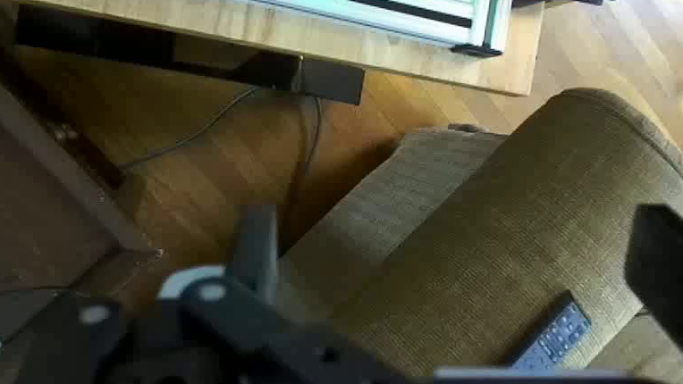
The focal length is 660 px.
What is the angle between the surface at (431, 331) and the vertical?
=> 57°
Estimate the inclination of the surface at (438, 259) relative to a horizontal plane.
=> 62°
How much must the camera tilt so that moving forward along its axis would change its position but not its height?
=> 75°
